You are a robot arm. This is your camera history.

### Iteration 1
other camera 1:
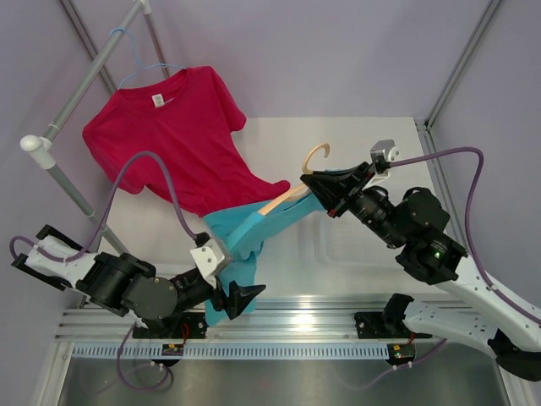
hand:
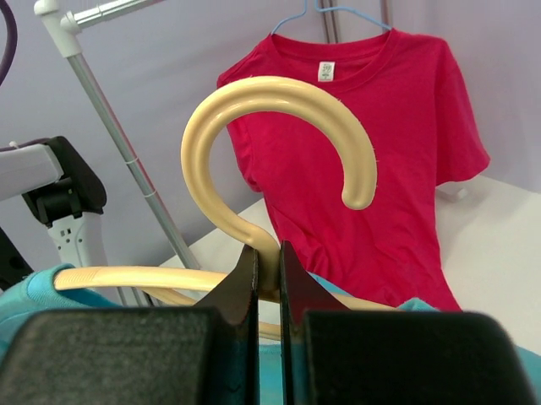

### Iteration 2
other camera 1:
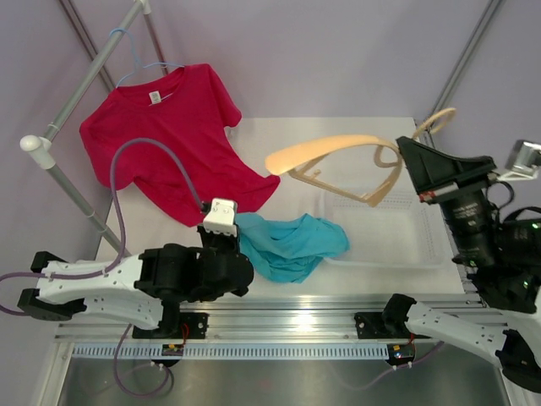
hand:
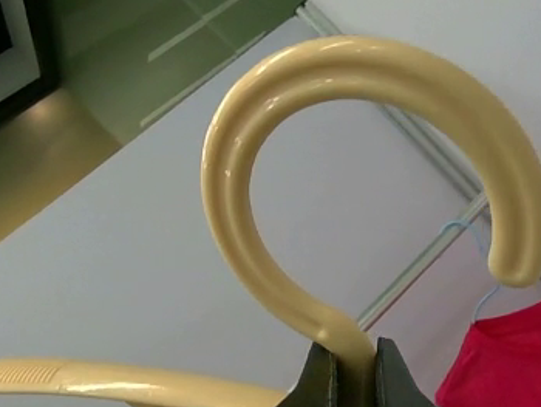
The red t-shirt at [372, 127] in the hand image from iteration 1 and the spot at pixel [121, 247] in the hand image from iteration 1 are 0.622 m apart.
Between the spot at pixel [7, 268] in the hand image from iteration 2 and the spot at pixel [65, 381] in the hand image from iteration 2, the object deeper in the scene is the spot at pixel [7, 268] in the hand image from iteration 2.
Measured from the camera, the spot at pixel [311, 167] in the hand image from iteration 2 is 1.006 m away.
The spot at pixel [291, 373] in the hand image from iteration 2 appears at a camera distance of 0.913 m.
